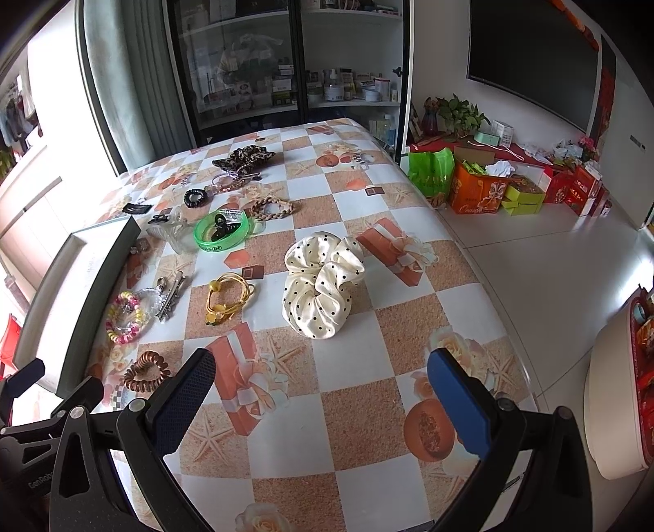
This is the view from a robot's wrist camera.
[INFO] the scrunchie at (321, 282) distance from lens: 210 mm
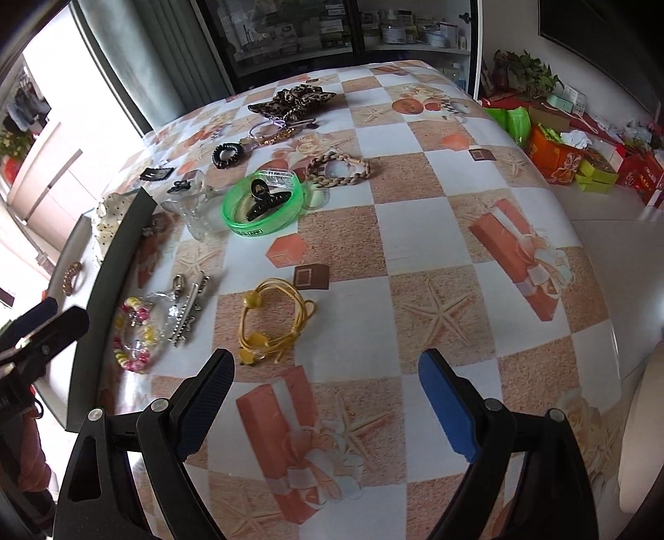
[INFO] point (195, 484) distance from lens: 120 mm
